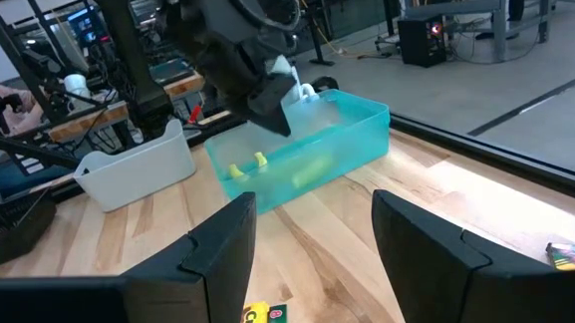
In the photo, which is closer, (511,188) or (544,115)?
(511,188)

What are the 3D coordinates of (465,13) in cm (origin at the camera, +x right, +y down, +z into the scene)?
(162.5, -134.8, 290.3)

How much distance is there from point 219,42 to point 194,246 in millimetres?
293

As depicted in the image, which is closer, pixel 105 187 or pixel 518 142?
pixel 105 187

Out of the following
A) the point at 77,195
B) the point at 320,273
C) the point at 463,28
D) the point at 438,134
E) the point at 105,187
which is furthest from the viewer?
the point at 463,28

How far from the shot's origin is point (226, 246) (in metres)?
0.072

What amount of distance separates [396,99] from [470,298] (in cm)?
301.9

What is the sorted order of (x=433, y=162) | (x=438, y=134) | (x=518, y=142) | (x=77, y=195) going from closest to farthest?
(x=433, y=162) → (x=438, y=134) → (x=77, y=195) → (x=518, y=142)

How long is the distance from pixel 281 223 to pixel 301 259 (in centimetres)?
7.1

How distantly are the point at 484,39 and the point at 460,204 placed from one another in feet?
12.119

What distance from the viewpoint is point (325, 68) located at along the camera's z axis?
14.783 ft

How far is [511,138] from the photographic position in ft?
6.108

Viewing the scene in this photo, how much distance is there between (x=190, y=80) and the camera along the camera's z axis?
1467 mm

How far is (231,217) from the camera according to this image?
8.5 cm

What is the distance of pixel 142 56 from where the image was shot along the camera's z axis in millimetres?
616

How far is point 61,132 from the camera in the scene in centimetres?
145.1

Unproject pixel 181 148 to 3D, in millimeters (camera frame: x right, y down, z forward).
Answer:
(-186, -24, 574)

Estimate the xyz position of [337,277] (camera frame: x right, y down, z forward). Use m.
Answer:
(0.047, 0.109, 0.307)

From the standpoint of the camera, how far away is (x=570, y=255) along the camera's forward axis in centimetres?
24.7

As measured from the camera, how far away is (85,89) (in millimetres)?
1648

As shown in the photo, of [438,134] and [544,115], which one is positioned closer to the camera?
[438,134]

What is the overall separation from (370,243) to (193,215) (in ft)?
0.877

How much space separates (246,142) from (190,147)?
0.745 feet
